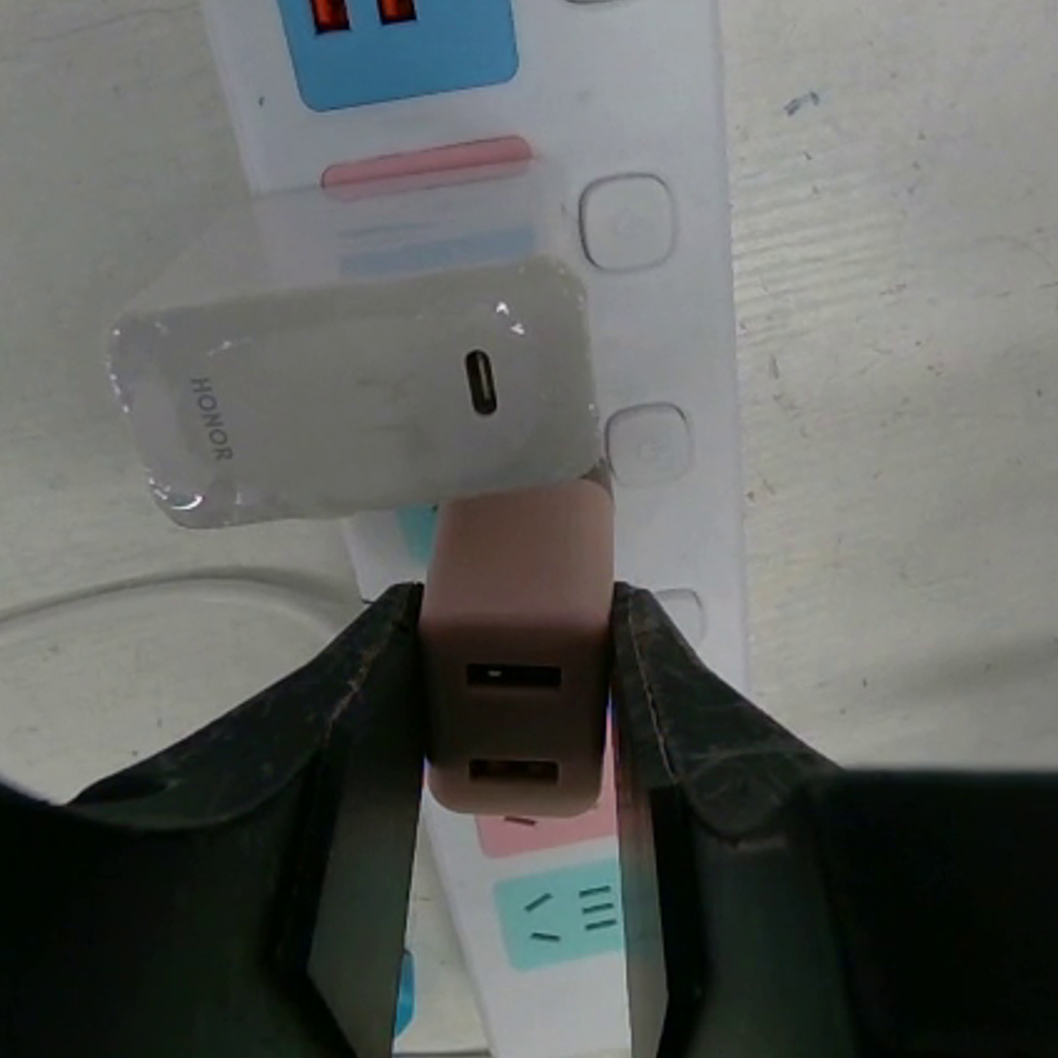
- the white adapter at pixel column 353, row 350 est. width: 54 millimetres
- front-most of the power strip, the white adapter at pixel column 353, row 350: the white adapter
